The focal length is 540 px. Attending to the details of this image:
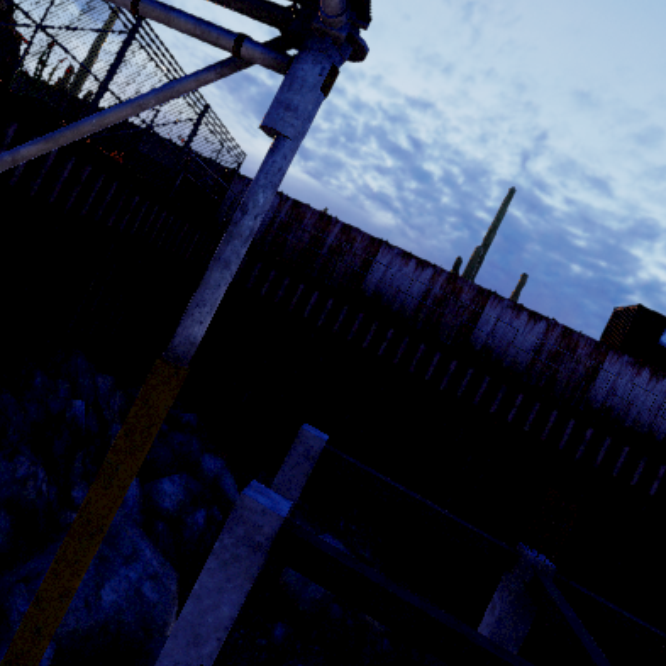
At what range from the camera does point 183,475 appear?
13771mm

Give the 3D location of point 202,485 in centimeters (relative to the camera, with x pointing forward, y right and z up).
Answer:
(1400, -335, -377)

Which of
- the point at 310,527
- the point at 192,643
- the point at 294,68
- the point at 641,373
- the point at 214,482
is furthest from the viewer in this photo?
the point at 641,373

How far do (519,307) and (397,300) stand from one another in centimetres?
398

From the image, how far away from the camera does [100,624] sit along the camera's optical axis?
9317 millimetres

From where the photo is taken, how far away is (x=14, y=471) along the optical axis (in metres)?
9.27

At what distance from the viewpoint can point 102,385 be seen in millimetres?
12791

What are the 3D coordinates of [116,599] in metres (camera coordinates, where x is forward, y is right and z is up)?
(9.74, -3.80, -4.54)

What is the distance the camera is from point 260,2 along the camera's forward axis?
1.42 metres

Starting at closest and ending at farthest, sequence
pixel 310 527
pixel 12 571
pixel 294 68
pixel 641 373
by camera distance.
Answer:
pixel 294 68 → pixel 12 571 → pixel 310 527 → pixel 641 373

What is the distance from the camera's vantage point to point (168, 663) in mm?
6903

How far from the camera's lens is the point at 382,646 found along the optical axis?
42.0 feet

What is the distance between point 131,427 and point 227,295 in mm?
15635

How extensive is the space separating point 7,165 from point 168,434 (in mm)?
14183

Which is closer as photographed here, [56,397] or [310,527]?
[56,397]

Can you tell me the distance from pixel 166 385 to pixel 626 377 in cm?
1933

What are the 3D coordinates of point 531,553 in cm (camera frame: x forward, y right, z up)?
(1157, 384, -426)

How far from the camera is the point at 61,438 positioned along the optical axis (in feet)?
35.7

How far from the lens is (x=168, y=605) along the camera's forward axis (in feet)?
34.9

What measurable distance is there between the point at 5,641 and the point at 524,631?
9.09m

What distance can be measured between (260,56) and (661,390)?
1979 centimetres

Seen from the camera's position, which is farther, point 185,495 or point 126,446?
point 185,495

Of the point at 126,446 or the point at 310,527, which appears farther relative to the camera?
the point at 310,527
